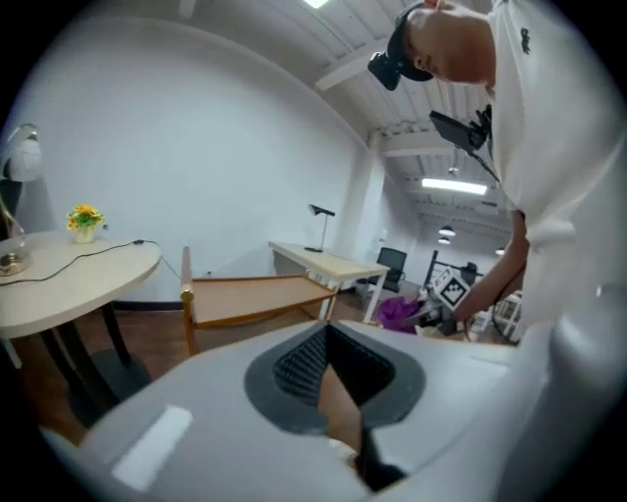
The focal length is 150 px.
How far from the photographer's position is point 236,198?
116.3 centimetres

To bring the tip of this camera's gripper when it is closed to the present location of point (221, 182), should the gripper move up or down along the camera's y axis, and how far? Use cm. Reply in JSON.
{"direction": "up", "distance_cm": 59.8}

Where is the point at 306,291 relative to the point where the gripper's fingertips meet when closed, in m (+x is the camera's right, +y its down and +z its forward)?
(-0.049, 0.148, 0.573)

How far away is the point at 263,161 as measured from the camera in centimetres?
121.6

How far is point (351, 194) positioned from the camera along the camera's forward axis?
221.8 cm

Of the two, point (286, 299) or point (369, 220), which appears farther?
point (369, 220)

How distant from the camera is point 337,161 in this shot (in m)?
1.843

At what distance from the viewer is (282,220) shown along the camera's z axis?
5.055ft

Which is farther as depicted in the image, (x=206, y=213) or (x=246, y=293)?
(x=206, y=213)

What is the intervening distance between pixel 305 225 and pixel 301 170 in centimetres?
63.5

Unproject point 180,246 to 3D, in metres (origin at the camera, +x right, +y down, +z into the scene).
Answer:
(-1.073, -0.020, 0.946)

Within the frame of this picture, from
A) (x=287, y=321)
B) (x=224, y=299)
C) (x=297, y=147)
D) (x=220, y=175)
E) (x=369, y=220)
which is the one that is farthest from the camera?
(x=369, y=220)

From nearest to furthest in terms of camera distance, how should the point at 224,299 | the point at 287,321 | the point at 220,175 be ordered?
1. the point at 224,299
2. the point at 287,321
3. the point at 220,175

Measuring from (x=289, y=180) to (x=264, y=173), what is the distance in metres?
0.293

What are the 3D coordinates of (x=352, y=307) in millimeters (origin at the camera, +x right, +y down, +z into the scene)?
(553, 865, 2074)

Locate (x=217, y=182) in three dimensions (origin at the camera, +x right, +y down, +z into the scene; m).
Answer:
(-0.793, -0.538, 1.014)

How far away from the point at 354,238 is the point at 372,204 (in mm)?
687

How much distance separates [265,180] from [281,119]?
0.663 meters

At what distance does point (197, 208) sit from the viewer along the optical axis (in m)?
0.968

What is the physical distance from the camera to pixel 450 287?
0.270 meters

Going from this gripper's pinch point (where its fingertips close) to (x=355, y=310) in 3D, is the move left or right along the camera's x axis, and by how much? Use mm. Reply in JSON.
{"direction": "right", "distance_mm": 568}

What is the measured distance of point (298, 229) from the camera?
172.0 centimetres

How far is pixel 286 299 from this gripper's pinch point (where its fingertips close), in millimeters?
491

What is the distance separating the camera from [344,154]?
6.210 feet

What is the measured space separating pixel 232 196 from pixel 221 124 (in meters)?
0.621

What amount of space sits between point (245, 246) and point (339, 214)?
1400mm
